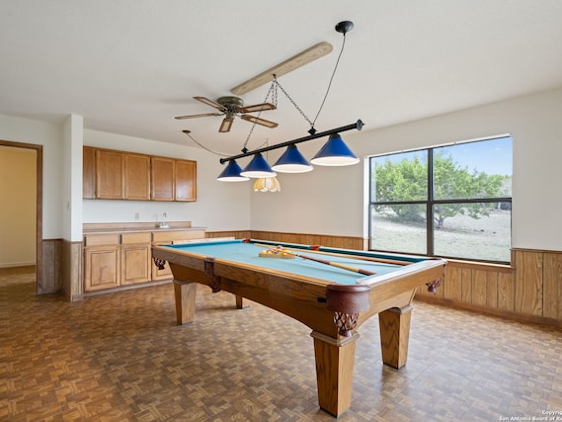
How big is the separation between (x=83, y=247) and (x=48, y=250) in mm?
711

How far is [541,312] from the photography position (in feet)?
11.1

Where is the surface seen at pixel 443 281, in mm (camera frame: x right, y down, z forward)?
(2171, 939, 4112)

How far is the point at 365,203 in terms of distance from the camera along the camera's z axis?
16.2 feet

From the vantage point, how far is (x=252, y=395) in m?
1.99

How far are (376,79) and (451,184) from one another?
6.67 feet

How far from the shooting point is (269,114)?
392 centimetres

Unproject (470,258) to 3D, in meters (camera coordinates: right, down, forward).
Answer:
(2.45, 0.62, 4.00)

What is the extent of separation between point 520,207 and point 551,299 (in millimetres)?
1032

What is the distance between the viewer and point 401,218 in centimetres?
464

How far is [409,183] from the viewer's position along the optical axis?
15.0ft

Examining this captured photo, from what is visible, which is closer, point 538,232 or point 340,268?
point 340,268

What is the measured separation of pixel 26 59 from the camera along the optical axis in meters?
2.48

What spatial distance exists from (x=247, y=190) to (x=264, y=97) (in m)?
3.71

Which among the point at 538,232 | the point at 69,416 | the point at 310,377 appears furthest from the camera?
the point at 538,232

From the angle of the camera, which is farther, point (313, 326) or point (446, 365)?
point (446, 365)

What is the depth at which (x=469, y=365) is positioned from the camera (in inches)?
96.8

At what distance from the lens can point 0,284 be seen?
469cm

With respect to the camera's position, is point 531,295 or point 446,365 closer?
point 446,365

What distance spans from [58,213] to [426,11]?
203 inches

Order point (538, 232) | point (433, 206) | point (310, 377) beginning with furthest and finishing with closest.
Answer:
point (433, 206), point (538, 232), point (310, 377)

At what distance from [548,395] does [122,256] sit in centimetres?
486

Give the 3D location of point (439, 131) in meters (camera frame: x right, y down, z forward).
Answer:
(2.11, -1.06, 4.13)
